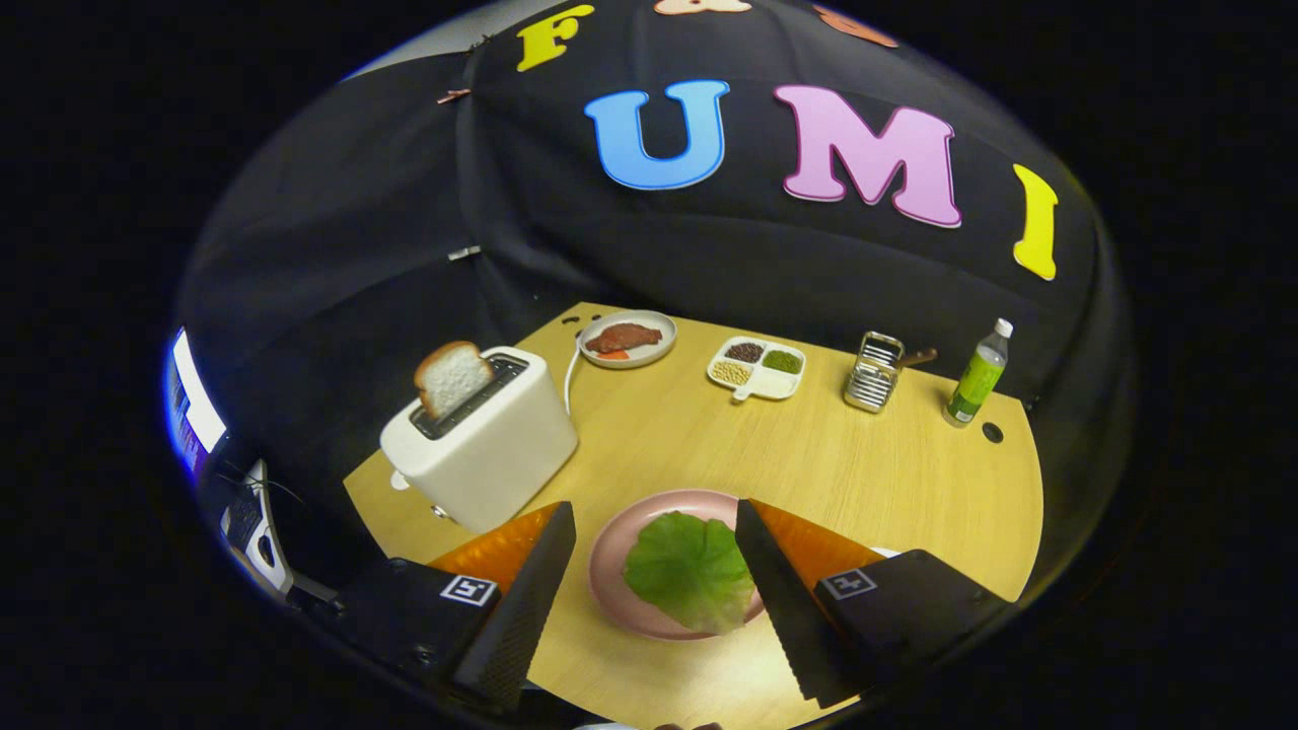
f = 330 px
Which of the two, the metal rack located at (875, 376) or the pink plate located at (608, 568), is further from the camera? -> metal rack
Is the white divided tray located at (763, 381) more than 9 centimetres wide, edge to edge? -> yes
How far apart, point to point, are the grey plate located at (658, 324) and the pink plate located at (608, 568)? (in cm) Just the number. -> 56.0
Can you tell me whether the white divided tray located at (763, 381) or the white toaster located at (488, 437) is closer to the camera? -> white toaster
